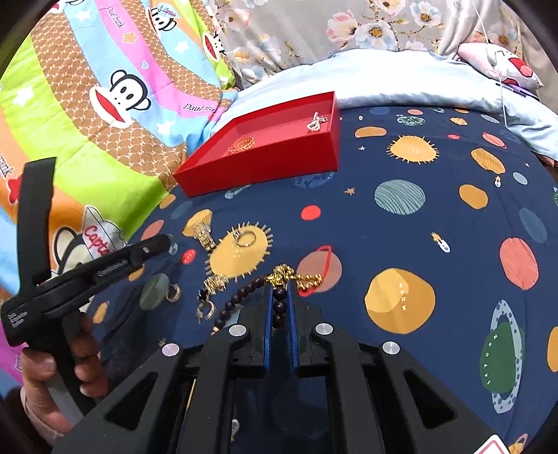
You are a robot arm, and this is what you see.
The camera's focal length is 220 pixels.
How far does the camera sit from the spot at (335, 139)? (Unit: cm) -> 23.2 cm
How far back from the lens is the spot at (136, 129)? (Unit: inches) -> 16.0 in
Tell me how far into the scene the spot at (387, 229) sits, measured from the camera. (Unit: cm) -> 15.8 cm
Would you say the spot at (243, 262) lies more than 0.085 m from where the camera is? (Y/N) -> Y
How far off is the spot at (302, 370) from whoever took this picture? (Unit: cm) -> 6.5 cm
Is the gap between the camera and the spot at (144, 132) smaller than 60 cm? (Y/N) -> Y
